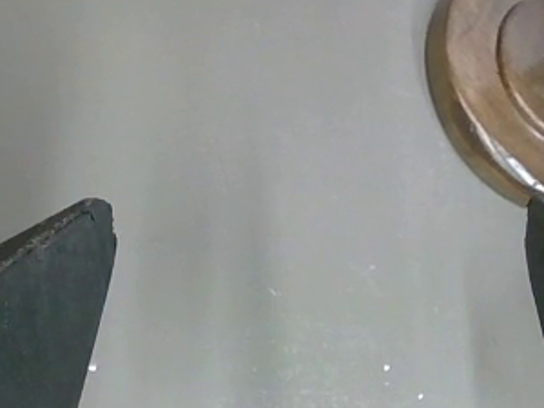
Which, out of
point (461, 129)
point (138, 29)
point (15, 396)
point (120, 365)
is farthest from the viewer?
point (461, 129)

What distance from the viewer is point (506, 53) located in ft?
1.204

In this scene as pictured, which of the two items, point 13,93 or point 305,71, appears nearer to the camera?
point 13,93

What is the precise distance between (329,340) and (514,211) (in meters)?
0.129

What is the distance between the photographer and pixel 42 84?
0.987ft

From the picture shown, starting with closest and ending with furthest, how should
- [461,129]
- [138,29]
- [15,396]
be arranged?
[15,396], [138,29], [461,129]

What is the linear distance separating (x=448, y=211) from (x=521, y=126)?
0.060 m

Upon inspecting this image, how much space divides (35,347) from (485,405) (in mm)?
276

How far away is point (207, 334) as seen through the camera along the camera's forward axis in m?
0.303

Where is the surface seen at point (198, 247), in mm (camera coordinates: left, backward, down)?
(31, -310, 18)

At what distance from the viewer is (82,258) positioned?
13.5cm

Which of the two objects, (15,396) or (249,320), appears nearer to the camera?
(15,396)

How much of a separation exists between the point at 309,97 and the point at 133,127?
0.289 feet

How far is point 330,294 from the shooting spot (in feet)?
1.073

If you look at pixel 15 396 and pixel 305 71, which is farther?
pixel 305 71

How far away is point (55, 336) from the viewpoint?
123mm

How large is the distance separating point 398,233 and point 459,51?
0.334ft

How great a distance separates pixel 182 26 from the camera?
33.0cm

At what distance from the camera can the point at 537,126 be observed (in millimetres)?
364

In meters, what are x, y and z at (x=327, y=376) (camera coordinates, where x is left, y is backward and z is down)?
(-0.025, -0.318, 0.074)

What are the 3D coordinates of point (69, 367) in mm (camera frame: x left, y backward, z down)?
(35, -131, 28)

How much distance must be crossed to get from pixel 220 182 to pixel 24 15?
0.366ft

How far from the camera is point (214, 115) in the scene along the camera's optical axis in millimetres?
326
